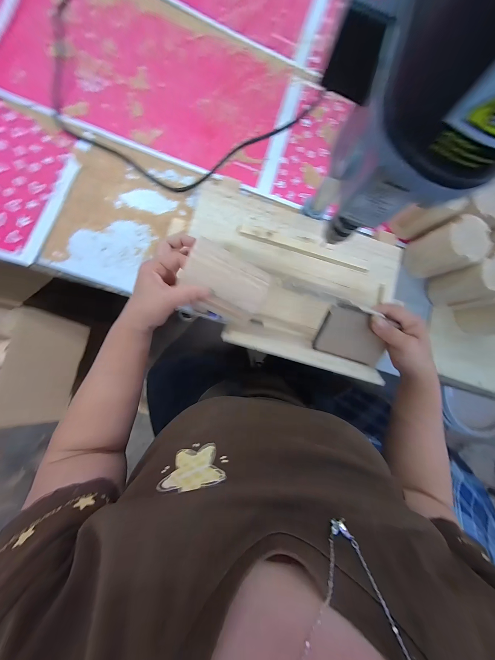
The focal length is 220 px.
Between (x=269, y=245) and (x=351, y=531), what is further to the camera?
(x=269, y=245)

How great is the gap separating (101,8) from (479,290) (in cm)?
86.4

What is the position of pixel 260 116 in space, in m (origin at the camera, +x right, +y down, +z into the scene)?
(0.027, -0.438, 0.457)

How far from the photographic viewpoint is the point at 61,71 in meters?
0.391

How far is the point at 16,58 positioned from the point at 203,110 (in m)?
0.327

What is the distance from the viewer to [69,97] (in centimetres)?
39.6

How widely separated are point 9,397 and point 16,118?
52.4 centimetres

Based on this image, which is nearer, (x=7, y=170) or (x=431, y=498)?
(x=431, y=498)

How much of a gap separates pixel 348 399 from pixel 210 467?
0.817 meters

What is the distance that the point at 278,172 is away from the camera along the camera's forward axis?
445 millimetres

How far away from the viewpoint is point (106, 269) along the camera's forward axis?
38.6cm

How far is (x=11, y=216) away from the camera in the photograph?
36.8 cm

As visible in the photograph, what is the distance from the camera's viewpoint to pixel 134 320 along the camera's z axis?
261mm

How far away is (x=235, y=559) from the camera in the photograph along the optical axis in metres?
0.128

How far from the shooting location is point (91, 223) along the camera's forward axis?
38.8 cm

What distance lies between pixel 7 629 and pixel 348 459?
22.7 cm

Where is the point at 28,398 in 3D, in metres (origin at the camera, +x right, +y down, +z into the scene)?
(-0.489, 0.153, 0.497)

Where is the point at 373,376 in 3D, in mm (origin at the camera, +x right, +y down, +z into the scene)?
(176, 65, 311)

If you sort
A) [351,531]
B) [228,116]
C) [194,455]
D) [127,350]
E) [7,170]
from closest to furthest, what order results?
[351,531], [194,455], [127,350], [7,170], [228,116]

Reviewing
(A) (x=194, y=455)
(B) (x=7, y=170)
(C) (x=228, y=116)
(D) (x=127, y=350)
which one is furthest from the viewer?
(C) (x=228, y=116)

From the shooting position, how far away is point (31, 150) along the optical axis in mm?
384

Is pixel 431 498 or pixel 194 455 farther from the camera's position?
pixel 431 498

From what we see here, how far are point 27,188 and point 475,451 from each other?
6.454 ft
